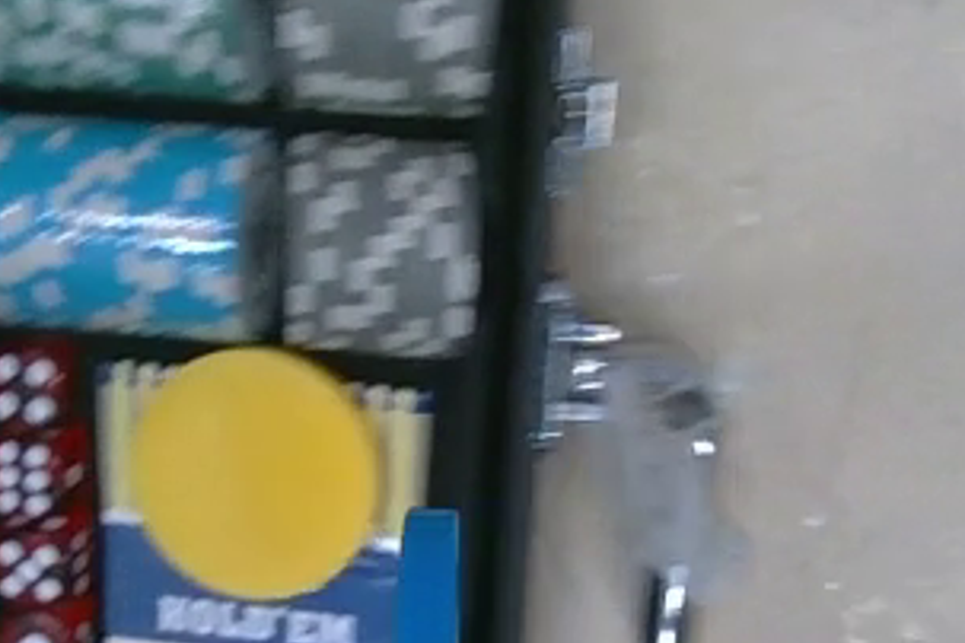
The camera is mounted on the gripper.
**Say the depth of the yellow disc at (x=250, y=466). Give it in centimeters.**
The depth is 26 cm.

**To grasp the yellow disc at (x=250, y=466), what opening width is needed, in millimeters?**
My estimate is 50 mm.

